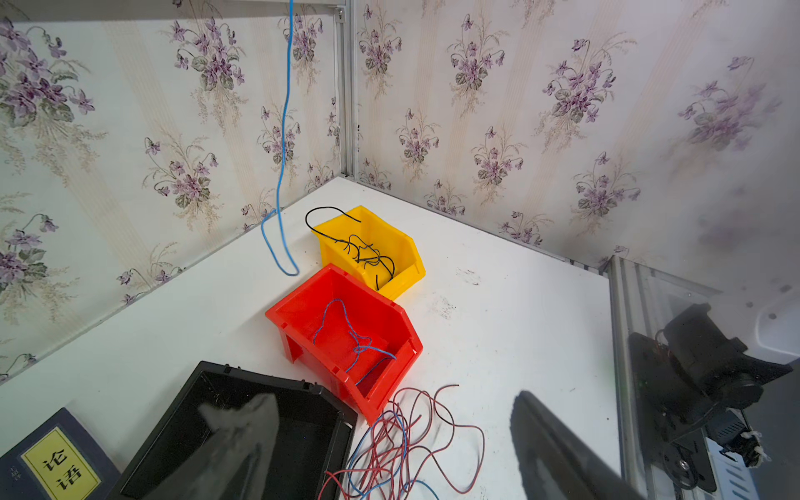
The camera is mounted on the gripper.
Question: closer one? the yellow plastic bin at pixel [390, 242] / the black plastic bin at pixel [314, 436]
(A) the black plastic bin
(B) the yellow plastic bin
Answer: A

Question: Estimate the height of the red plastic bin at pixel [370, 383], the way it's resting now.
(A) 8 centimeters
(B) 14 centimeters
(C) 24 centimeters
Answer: A

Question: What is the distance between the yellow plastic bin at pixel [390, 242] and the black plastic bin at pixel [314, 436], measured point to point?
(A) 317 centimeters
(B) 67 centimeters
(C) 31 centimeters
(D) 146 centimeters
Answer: C

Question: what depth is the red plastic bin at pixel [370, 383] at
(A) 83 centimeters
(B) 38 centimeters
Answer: B

